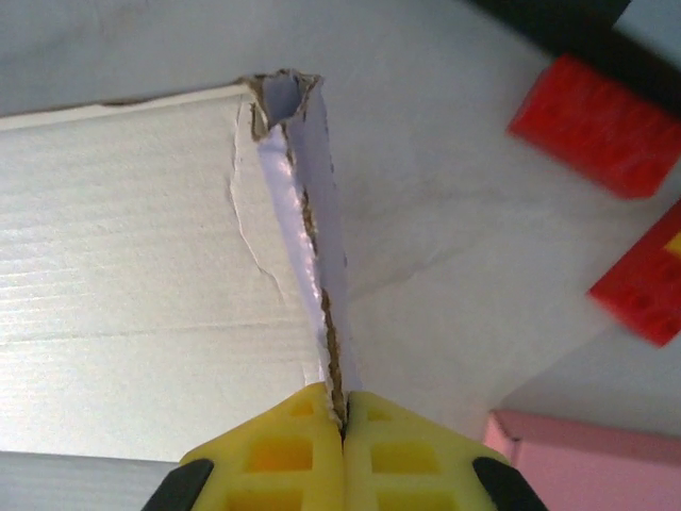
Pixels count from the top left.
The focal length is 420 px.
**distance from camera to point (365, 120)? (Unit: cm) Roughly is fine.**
20 centimeters

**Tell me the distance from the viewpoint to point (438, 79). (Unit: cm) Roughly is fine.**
19 centimeters

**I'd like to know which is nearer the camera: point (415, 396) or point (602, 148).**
point (602, 148)

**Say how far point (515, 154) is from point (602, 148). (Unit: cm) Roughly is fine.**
3 centimeters

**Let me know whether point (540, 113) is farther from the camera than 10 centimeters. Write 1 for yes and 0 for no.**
1

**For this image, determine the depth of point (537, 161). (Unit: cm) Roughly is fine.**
19 centimeters

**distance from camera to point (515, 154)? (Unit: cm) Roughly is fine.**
19 centimeters

